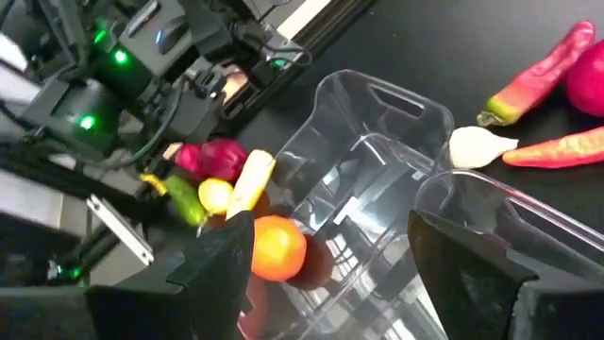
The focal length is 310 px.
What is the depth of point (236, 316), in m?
0.088
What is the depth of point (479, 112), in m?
0.355
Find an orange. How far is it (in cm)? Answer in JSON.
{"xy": [279, 241], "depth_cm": 33.8}
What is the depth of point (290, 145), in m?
0.364
